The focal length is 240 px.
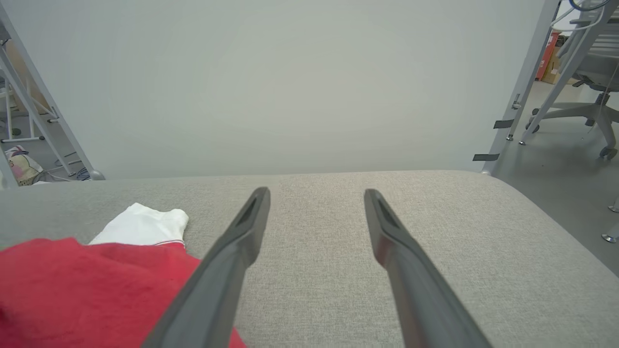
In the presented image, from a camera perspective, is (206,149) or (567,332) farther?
(206,149)

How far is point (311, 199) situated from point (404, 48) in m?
0.39

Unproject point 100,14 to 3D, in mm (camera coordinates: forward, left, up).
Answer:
(493, 457, 348)

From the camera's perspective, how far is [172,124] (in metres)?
0.63

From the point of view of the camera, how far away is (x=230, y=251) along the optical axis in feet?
0.25

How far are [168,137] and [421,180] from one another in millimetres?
645

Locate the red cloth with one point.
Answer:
(72, 285)

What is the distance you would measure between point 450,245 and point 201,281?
30.3cm

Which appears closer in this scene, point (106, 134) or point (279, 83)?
point (279, 83)

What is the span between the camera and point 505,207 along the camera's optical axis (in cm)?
35.0

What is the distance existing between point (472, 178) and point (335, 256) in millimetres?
319

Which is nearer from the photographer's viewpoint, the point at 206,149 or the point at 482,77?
the point at 482,77

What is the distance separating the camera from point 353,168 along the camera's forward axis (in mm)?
667

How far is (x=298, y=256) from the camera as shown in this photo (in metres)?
0.27

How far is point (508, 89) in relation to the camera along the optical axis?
52.9 centimetres

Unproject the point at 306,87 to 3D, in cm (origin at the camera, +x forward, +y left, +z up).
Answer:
(55.5, 0.5, 20.1)

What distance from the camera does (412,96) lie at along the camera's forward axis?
55.2 cm

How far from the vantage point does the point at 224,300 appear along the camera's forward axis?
0.206 feet
